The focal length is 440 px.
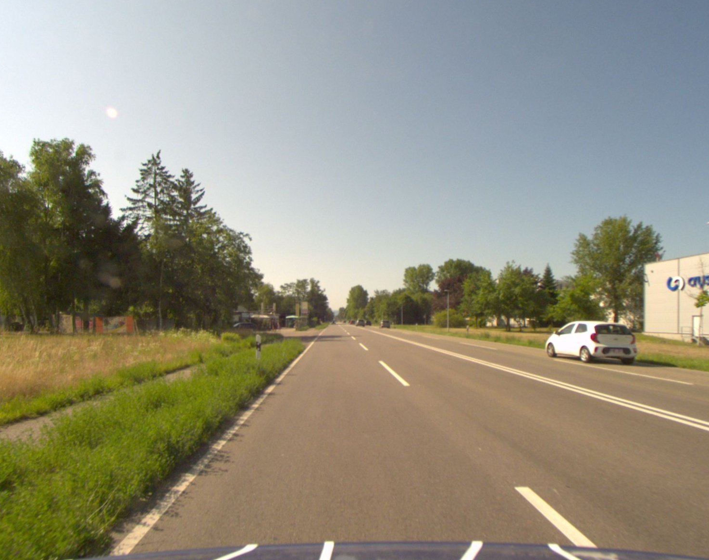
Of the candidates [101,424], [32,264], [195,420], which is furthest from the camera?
[32,264]

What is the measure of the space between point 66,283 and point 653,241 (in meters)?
73.4

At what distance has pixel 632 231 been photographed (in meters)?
70.6

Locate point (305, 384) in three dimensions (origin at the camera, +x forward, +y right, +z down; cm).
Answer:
(1089, -128, 269)

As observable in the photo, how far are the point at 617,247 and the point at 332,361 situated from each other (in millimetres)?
63967

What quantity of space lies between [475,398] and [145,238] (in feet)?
110

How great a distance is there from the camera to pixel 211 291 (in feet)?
126

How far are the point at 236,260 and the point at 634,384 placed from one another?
32529 mm

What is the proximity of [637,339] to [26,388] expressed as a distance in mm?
15913

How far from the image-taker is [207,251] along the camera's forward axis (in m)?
38.5

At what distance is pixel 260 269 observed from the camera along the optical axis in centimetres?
4537

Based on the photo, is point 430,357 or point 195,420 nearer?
point 195,420

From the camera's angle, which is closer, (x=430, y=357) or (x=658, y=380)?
(x=658, y=380)

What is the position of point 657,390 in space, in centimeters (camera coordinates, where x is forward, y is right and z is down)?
(1010, 680, 254)

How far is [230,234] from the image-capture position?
40.4 metres

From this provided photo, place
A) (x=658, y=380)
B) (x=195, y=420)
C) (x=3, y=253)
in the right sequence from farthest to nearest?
(x=3, y=253) > (x=658, y=380) > (x=195, y=420)

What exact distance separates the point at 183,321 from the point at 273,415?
34008mm

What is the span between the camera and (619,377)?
12493 mm

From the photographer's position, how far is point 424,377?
39.1ft

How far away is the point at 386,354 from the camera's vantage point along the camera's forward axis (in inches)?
773

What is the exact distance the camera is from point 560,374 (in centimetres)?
1251

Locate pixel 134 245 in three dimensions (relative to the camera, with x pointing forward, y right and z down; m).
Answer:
(39.26, -20.21, -3.05)
